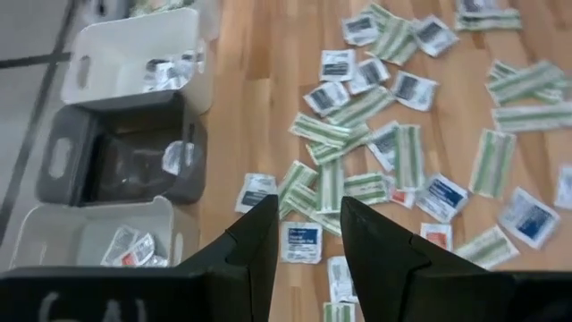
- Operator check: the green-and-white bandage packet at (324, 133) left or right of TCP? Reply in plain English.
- To grasp the green-and-white bandage packet at (324, 133), the jaws have to slide right.
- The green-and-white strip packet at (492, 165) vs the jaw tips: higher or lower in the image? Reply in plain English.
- The green-and-white strip packet at (492, 165) is higher in the image.
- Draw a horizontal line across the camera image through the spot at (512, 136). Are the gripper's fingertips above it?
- No.
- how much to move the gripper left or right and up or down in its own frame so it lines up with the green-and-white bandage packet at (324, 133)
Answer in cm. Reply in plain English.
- Aligning the claw with the green-and-white bandage packet at (324, 133) in the gripper frame takes 3.9 cm right and 4.1 cm down.
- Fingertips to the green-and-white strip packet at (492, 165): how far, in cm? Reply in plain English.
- Distance from the claw tips to the green-and-white strip packet at (492, 165) is estimated at 33.2 cm.
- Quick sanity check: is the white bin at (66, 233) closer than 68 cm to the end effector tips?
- Yes
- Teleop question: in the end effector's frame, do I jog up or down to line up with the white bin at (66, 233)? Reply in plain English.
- In the end effector's frame, pointing straight at the white bin at (66, 233) requires the gripper to move down.
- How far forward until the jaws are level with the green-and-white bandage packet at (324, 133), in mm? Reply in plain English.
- The axial distance from the jaws to the green-and-white bandage packet at (324, 133) is 288 mm.
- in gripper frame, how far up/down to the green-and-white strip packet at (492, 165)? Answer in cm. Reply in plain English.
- The TCP, moving up or down in the end effector's frame to center on the green-and-white strip packet at (492, 165), needs to go 6.5 cm down.
